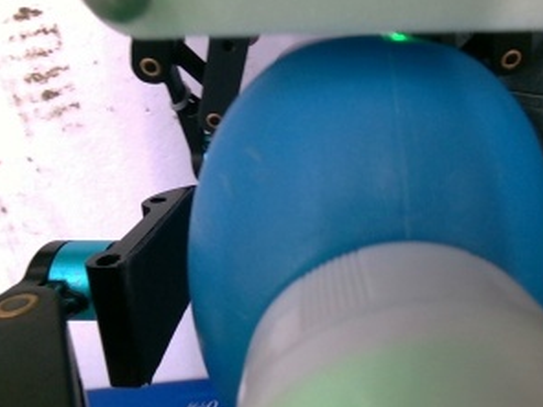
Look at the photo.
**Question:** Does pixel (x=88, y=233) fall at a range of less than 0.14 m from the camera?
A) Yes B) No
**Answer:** B

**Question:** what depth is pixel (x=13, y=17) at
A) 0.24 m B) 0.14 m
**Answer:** A

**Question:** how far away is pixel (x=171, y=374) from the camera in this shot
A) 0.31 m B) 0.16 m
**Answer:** A

